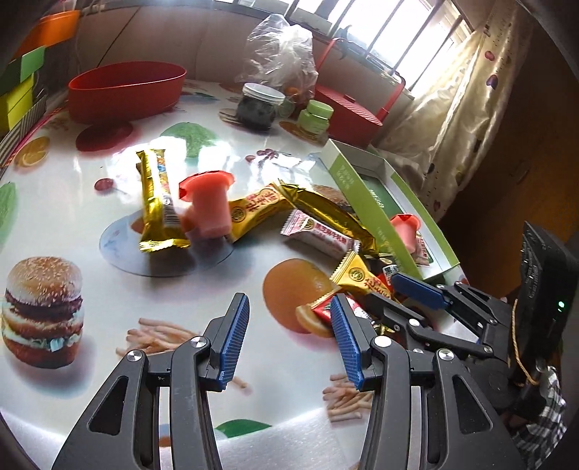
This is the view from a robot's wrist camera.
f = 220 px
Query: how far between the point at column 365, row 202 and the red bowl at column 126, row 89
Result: about 34.4 centimetres
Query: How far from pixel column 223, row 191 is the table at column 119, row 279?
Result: about 10.2 centimetres
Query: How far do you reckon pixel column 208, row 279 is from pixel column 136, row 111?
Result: about 26.2 centimetres
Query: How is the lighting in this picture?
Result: Bright daylight comes from the window at the top, leaving glare on the shiny table covering.
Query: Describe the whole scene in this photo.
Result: Several wrapped bars and a few reddish plastic objects lie on a table with a food-print covering, with a green-sided box on the right. Black robotic grippers with blue-padded fingers reach in from the bottom and the right. Bowls, jars and a clear plastic bag sit toward the back near a window and a curtain.
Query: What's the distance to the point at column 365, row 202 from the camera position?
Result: about 26.0 centimetres
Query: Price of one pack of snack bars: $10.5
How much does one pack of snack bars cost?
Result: $10.5
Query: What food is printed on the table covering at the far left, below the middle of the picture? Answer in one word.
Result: Hamburger
